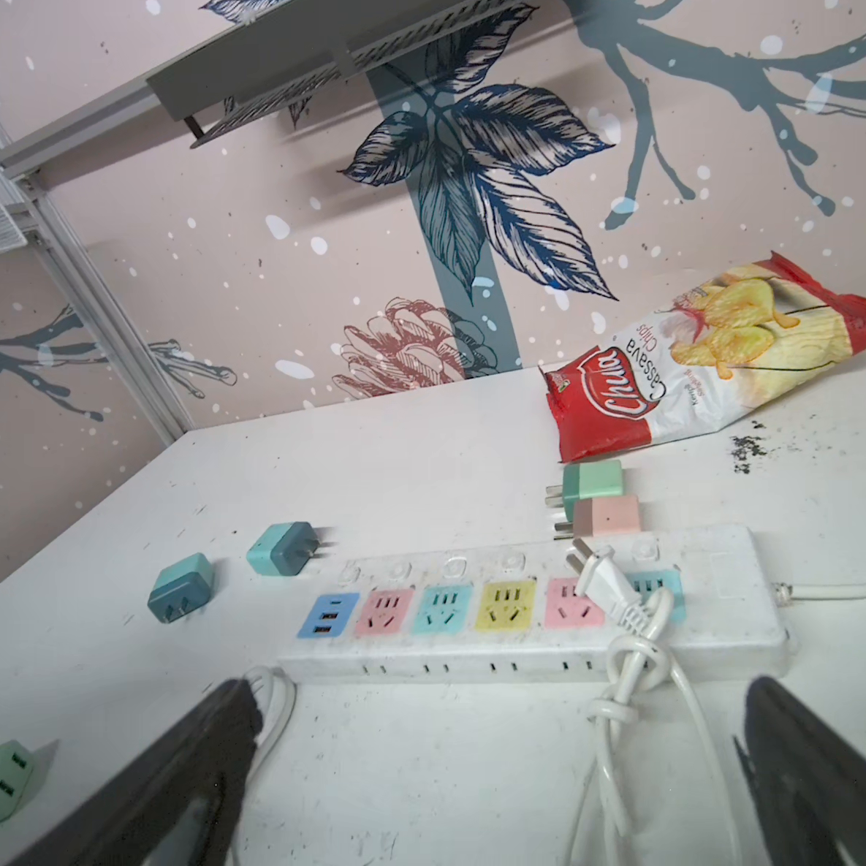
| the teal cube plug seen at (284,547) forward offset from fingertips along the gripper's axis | 27 cm |
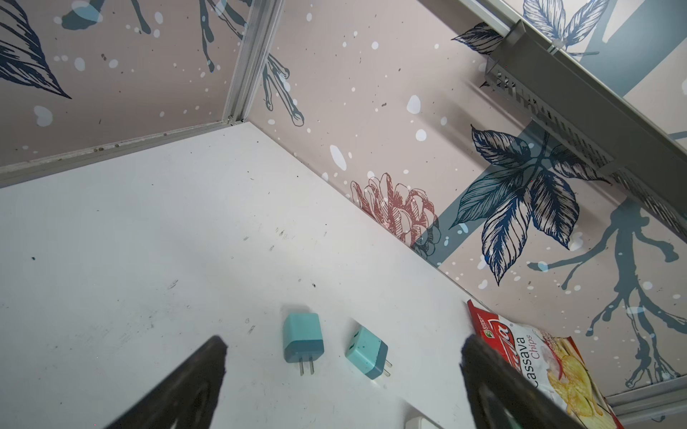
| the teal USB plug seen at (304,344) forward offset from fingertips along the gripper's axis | 12 cm |
